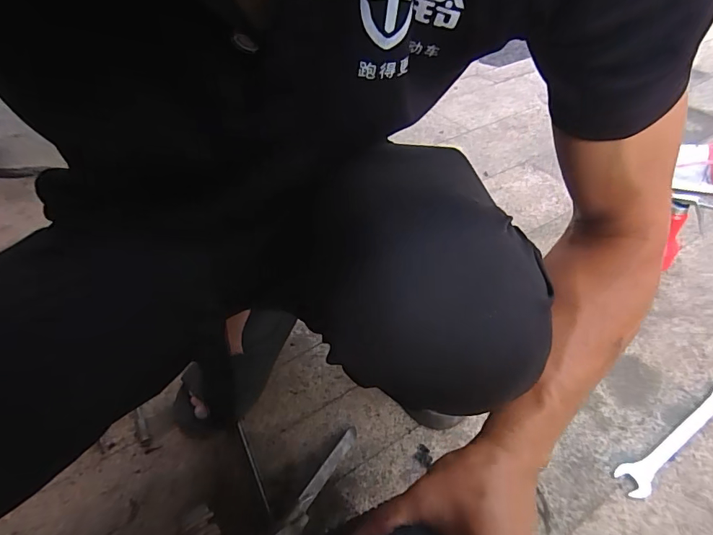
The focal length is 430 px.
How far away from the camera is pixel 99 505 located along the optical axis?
0.54 metres

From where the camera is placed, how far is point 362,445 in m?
0.57

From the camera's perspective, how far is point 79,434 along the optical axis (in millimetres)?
393

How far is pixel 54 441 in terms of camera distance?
1.235 feet

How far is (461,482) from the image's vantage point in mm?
256

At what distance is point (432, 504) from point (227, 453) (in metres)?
0.41

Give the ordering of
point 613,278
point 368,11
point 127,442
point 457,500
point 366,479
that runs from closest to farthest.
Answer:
point 368,11
point 457,500
point 613,278
point 366,479
point 127,442

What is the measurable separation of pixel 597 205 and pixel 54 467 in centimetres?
48.9

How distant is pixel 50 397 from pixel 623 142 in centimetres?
48.1

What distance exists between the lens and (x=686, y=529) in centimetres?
47.0

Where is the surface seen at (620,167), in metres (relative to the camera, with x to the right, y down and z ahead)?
(0.167, -0.062, 0.262)

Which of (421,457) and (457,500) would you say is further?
(421,457)

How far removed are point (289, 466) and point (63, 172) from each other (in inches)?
16.68

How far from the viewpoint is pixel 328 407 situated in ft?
2.00

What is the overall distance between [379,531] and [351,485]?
0.30 metres

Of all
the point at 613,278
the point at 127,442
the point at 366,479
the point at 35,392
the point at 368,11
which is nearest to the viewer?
the point at 368,11

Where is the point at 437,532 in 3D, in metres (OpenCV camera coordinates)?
(0.050, 0.161, 0.252)

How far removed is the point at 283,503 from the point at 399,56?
1.679ft

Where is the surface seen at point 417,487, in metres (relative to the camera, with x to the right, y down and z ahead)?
(0.039, 0.141, 0.267)

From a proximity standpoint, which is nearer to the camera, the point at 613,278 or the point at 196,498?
the point at 613,278

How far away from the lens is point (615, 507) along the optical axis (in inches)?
19.37

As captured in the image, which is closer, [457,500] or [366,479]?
[457,500]

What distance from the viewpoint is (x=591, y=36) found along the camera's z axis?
213 millimetres
